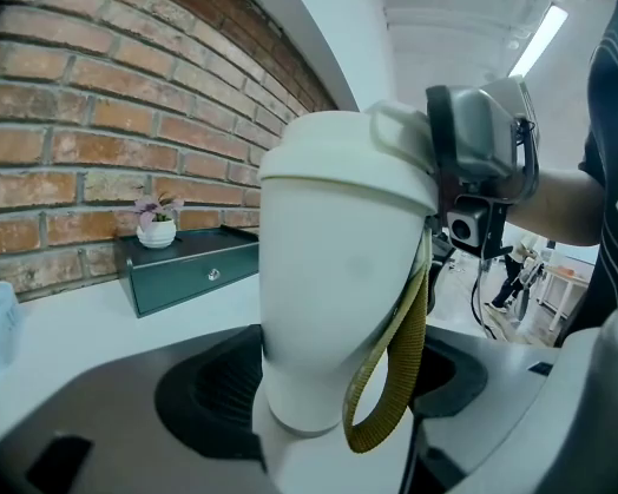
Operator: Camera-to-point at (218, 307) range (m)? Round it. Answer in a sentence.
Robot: Along the camera's viewing axis, the point at (218, 307) is 0.25 meters out.
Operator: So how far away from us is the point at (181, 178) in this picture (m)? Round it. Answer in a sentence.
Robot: The camera sees the point at (181, 178) at a depth of 0.30 meters.
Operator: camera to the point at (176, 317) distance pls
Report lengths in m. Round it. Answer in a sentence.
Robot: The point at (176, 317) appears at a camera distance of 0.20 meters.
